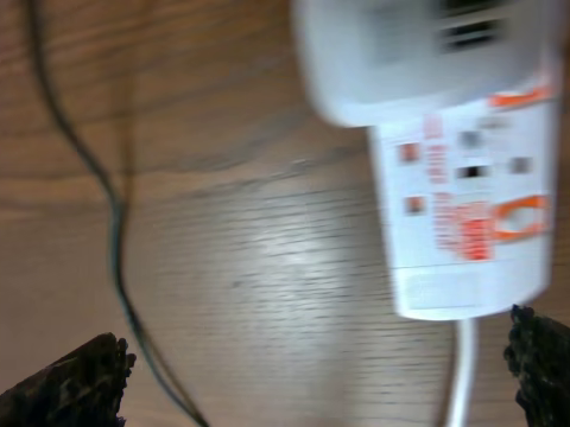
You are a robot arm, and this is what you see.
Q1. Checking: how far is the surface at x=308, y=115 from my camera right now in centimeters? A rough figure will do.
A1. Roughly 17 cm.

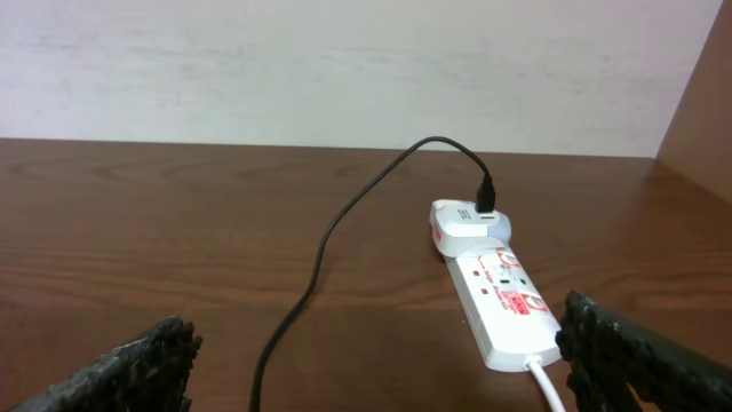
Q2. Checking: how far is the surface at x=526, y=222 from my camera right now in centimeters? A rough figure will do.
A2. Roughly 45 cm.

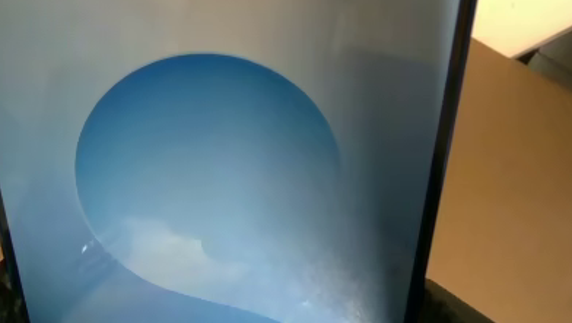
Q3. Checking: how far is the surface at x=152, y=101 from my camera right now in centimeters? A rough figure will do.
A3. Roughly 7 cm.

